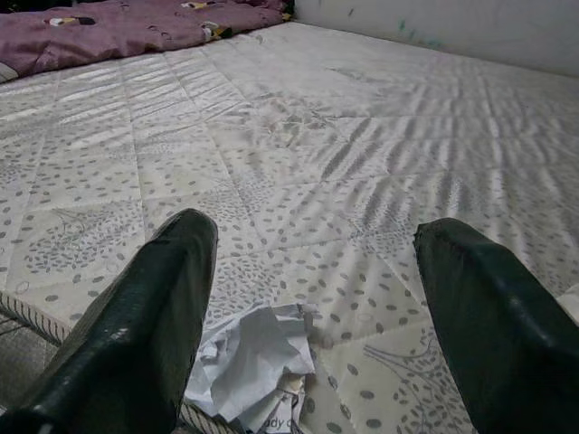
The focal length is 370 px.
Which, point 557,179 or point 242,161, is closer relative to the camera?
point 242,161

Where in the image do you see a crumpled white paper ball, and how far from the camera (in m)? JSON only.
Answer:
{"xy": [258, 366], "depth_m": 0.204}

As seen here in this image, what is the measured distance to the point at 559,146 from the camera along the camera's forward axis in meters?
0.622

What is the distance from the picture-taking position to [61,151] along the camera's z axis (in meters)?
0.422

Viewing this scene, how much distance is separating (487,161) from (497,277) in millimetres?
536

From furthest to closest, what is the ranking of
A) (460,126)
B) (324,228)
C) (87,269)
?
(460,126)
(324,228)
(87,269)

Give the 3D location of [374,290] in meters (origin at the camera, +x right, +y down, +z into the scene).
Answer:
(0.068, 0.061, 0.295)

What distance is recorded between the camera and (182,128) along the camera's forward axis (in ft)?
1.650

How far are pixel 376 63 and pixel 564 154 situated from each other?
1.656 feet

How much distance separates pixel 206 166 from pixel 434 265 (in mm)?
367

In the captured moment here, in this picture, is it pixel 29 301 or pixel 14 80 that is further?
pixel 14 80

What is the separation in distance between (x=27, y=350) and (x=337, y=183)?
0.321m

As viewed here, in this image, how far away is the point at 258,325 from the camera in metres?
0.204

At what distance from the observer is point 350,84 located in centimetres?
75.9

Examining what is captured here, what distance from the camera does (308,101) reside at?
64.6cm

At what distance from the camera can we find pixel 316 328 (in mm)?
258

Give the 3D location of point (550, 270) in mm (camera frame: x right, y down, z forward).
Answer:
(245, 53, 344)

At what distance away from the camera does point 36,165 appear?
394 millimetres
